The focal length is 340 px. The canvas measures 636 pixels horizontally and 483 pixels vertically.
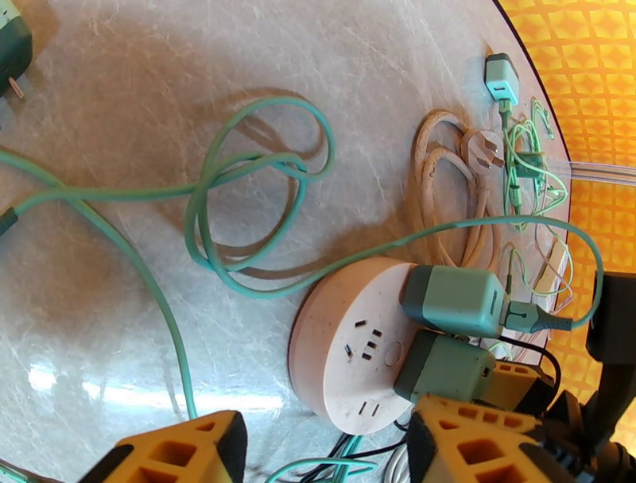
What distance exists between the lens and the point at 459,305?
135mm

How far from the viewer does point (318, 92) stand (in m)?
0.154

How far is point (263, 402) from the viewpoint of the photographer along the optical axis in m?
0.159

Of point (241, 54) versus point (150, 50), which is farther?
point (241, 54)

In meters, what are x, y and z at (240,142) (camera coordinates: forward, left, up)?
(0.133, 0.035, 0.047)

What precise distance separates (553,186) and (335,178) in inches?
20.63

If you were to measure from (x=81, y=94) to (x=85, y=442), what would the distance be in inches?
5.70

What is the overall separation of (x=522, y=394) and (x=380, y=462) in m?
0.140

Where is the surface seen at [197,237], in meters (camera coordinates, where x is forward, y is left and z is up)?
(0.128, 0.050, 0.007)

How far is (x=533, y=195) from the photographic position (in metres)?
0.393

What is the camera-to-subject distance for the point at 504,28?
12.23 inches

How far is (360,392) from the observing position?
15.2 cm

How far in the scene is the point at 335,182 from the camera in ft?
0.554

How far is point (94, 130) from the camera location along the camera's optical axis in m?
0.094

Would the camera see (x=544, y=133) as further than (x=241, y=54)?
Yes

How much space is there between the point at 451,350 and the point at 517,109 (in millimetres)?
347

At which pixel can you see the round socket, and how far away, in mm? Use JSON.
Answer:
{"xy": [350, 349], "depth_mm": 145}

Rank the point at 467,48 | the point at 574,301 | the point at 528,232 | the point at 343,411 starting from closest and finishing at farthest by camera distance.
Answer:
the point at 343,411 < the point at 467,48 < the point at 528,232 < the point at 574,301
